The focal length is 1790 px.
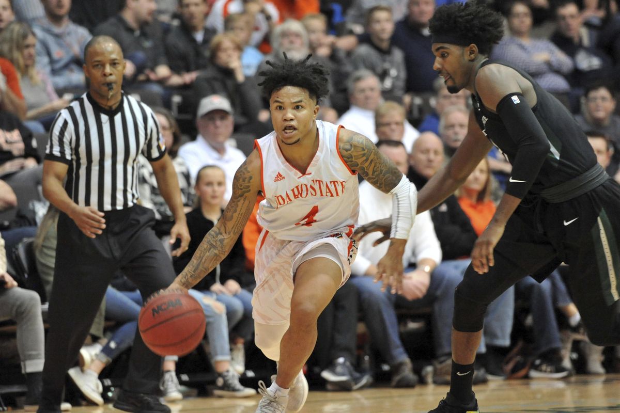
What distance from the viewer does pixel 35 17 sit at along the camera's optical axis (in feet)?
60.3

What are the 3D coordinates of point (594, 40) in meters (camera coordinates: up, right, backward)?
(2.25, 3.85, -24.14)

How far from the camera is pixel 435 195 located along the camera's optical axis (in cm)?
1008

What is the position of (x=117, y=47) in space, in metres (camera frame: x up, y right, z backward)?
(0.96, -1.17, -10.81)

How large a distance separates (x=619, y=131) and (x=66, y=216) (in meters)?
10.8

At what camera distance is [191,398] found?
13422 millimetres

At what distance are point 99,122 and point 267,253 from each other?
1.72 metres

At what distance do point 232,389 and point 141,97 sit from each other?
4.28m

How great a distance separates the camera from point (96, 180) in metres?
10.8

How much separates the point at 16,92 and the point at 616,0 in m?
12.7

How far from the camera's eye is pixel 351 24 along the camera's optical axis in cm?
2266

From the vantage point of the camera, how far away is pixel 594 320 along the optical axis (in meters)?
9.16

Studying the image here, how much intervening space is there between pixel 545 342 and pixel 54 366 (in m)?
5.88

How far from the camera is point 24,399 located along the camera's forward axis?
1237cm

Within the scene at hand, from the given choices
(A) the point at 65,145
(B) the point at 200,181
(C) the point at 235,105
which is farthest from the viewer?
(C) the point at 235,105

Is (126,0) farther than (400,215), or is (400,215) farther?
(126,0)

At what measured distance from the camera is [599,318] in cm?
914

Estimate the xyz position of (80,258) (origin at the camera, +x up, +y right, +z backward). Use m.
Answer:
(-0.31, -1.37, -10.65)

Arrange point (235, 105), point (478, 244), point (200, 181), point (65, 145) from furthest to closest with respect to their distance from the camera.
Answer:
1. point (235, 105)
2. point (200, 181)
3. point (65, 145)
4. point (478, 244)

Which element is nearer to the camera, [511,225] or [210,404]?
[511,225]

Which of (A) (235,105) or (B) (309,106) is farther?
(A) (235,105)

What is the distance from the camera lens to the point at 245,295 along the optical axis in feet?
46.3

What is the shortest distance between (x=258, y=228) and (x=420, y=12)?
7534mm
